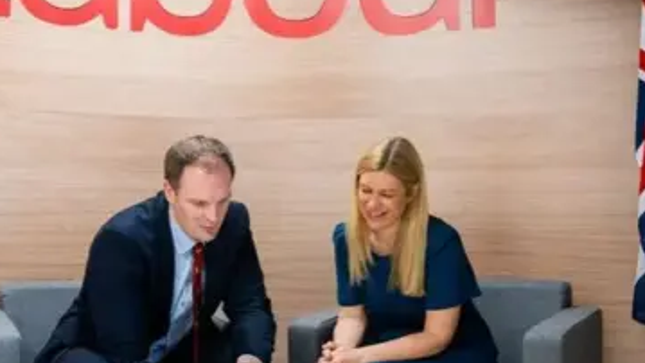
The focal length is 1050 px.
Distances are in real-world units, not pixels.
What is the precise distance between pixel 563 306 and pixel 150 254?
4.85 ft

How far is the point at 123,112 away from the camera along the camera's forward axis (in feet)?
12.1

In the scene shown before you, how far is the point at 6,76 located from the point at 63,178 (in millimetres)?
404

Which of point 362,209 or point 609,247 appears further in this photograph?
point 609,247

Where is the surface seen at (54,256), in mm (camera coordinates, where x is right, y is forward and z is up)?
(-928, 3581, -259)

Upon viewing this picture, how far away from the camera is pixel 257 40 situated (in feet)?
12.8

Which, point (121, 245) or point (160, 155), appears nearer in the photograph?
point (121, 245)

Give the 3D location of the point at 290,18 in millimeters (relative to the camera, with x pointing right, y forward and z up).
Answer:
(-122, 3939, 611)

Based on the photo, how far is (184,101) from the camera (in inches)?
150

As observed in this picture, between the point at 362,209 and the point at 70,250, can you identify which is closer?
the point at 362,209

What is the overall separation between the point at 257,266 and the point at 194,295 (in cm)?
26

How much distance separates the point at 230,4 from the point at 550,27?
3.77 feet

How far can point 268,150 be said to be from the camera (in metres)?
3.93

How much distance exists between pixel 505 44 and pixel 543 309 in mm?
944

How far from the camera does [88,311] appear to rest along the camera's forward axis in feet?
9.16

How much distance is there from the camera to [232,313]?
9.44 ft

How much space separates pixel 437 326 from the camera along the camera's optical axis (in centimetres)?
295

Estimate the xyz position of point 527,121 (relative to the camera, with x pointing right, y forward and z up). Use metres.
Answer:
(0.71, 3.70, 0.21)

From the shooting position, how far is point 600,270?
3.61 meters

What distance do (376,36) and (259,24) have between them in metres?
0.44

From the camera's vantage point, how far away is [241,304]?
2.88 m
